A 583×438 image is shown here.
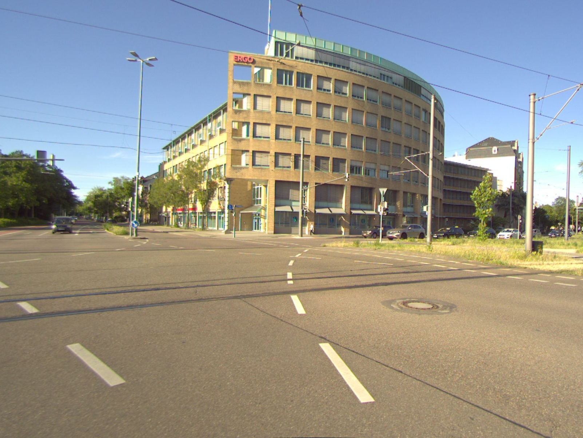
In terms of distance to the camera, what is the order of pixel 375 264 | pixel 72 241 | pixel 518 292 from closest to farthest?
1. pixel 518 292
2. pixel 375 264
3. pixel 72 241

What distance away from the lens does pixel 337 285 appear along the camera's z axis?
8.18 m

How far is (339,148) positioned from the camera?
49929mm

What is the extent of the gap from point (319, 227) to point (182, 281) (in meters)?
42.0

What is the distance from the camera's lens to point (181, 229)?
5242cm

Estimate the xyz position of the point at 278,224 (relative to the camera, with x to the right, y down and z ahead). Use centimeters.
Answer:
(-170, 73, 4828)

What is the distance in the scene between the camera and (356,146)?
51.5m

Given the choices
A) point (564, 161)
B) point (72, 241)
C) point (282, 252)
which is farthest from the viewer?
point (564, 161)

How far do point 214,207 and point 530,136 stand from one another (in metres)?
51.8

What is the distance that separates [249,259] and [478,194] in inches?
945

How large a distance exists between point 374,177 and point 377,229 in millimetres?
10613

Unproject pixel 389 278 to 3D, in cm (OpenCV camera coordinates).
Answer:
(260, 150, 929)

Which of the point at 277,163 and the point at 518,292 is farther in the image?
the point at 277,163

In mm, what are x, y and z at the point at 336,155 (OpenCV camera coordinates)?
(6331, -8558, 50089)

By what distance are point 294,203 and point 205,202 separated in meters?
23.7

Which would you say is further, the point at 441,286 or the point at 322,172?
the point at 322,172

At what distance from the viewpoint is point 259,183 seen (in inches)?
2192

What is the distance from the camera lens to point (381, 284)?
841 centimetres

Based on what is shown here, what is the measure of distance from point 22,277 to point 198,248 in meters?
9.65

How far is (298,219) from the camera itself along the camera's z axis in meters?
43.7

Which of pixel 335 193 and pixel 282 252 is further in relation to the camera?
pixel 335 193

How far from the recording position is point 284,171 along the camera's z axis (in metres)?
47.6

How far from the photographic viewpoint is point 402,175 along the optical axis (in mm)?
56981
